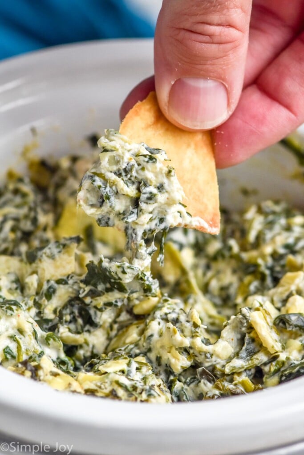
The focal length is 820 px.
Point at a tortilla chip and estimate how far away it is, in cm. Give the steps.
Location: (181, 158)
Endpoints: (139, 101), (219, 229)
Size in pixels = sqrt((219 - 139)^2 + (229 - 101)^2) = 151 px
Actual size: about 4.0 cm
Distance from the camera = focal length * actual size / size in pixels = 820 * 4.0 / 151 = 21.7 cm
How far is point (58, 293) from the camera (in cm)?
21.4
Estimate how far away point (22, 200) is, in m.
0.256
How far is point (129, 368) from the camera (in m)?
0.192
